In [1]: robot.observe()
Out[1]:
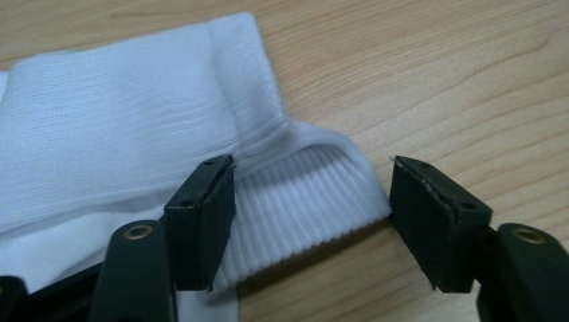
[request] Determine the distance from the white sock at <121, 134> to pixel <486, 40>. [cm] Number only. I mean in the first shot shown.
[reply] 16.3
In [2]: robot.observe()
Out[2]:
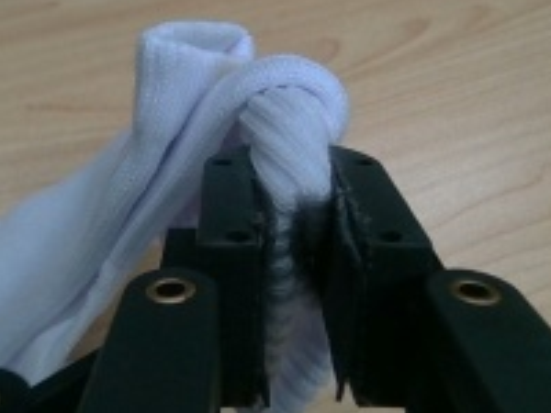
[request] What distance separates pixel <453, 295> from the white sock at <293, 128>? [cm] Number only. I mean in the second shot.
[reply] 4.5
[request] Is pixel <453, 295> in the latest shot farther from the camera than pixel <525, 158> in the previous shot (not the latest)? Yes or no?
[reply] No
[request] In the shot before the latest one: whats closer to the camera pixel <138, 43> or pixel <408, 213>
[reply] pixel <408, 213>
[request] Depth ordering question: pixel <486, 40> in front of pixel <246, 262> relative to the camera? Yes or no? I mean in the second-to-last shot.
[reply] No
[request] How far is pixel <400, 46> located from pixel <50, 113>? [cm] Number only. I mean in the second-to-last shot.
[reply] 14.6
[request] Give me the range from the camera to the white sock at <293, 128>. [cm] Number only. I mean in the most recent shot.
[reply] 10.7
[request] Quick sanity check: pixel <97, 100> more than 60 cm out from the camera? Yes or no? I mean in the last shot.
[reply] No
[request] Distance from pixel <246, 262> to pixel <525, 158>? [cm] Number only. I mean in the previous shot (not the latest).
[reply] 11.4
